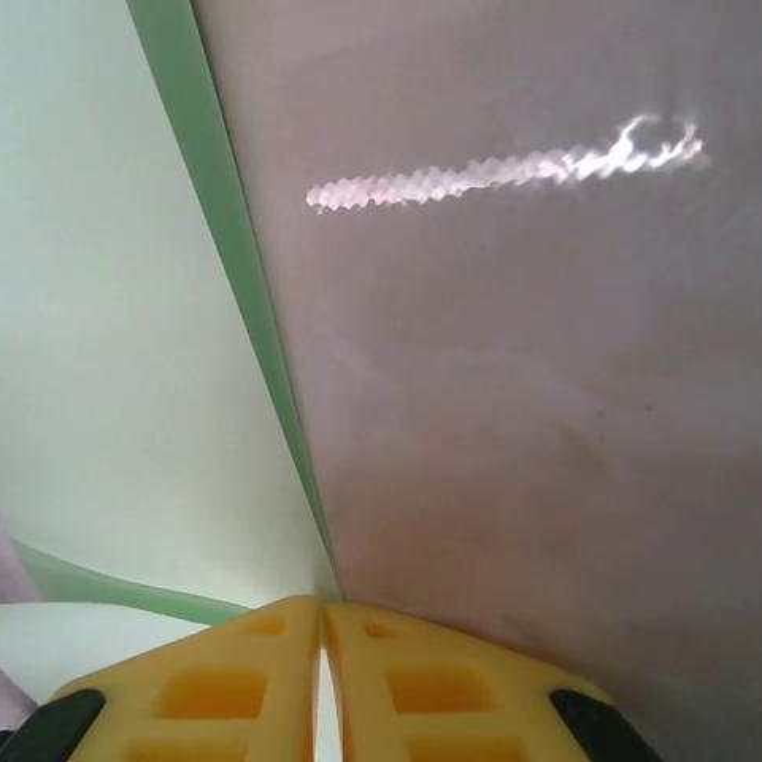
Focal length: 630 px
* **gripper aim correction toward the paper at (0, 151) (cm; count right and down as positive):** (-5.0, -6.4)
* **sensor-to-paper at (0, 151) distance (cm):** 9.4
